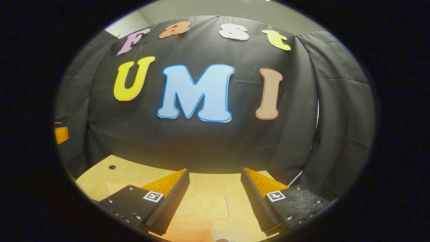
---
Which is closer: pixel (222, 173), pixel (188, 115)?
pixel (188, 115)
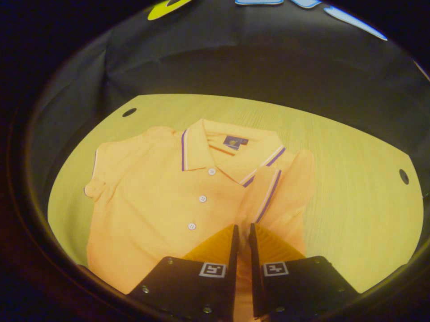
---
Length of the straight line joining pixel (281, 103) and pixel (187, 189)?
approximately 12.7 inches
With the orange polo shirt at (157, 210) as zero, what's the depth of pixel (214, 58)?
approximately 4.5 inches
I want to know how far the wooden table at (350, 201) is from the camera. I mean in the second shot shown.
approximately 5.2 inches
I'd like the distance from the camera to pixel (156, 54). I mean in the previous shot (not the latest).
approximately 16.9 inches
